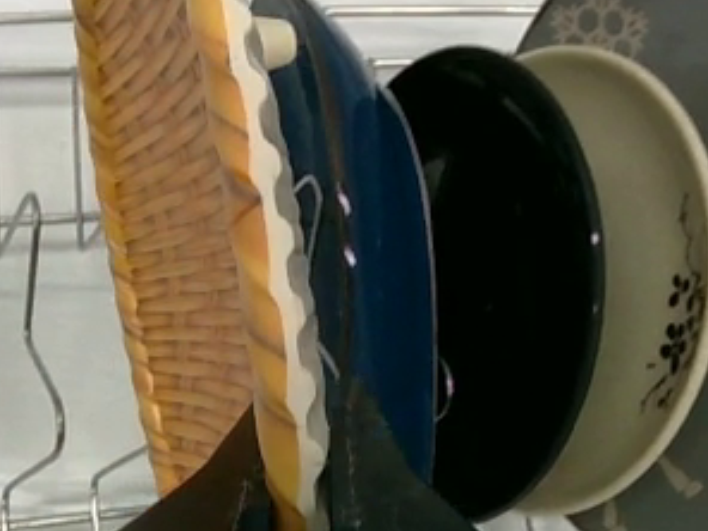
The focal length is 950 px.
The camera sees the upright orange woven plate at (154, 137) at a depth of 19.6 centimetres.
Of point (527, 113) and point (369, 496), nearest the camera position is point (369, 496).
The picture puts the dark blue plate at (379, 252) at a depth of 22.7 centimetres.
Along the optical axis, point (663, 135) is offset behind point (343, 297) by 5.1 centimetres.
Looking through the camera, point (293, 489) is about 10.2 centimetres away.
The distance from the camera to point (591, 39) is 32.8 centimetres.
